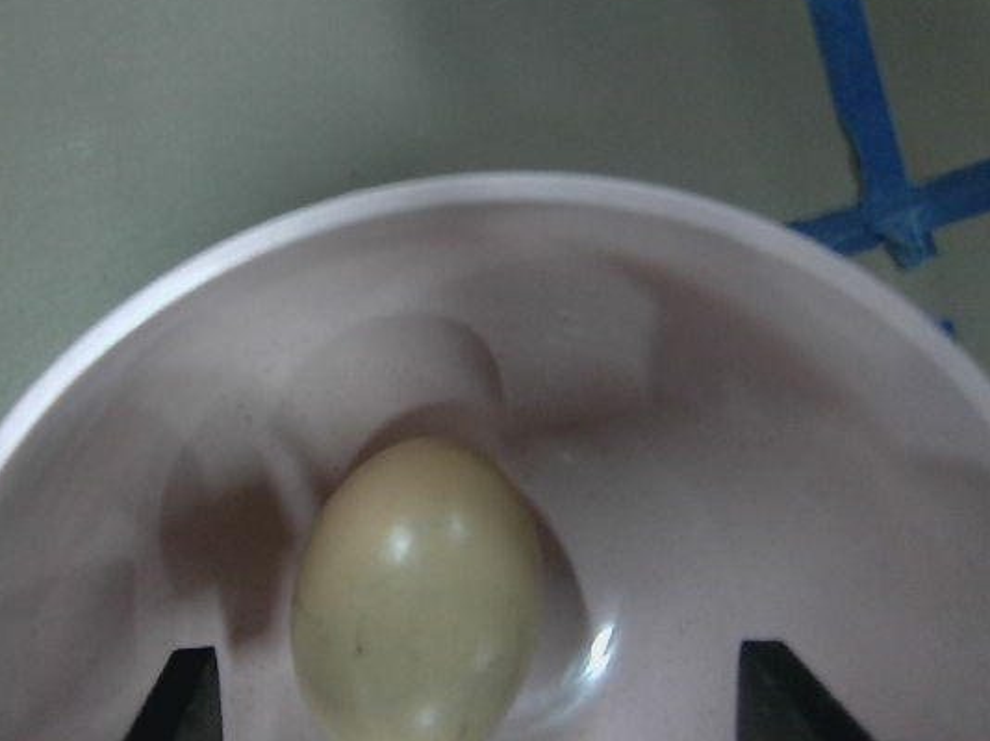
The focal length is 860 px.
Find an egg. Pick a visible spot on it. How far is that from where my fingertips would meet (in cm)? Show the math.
Where the fingertips would meet: pixel (471, 668), depth: about 16.0 cm
Egg: pixel (416, 602), depth: about 13.9 cm
Ahead = object depth - fingertip depth = 13.9 - 16.0 = -2.1 cm
Right of the fingertips: about -1.1 cm
Down from the fingertips: about -1.8 cm
Distance = sqrt(ahead^2 + right^2 + down^2) = sqrt((-2.1)^2 + (-1.1)^2 + (-1.8)^2) = 3.0 cm
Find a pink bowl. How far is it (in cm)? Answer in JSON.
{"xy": [698, 376], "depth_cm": 16.2}
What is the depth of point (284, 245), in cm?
15.6
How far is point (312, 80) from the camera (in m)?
0.162
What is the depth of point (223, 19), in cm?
16.0
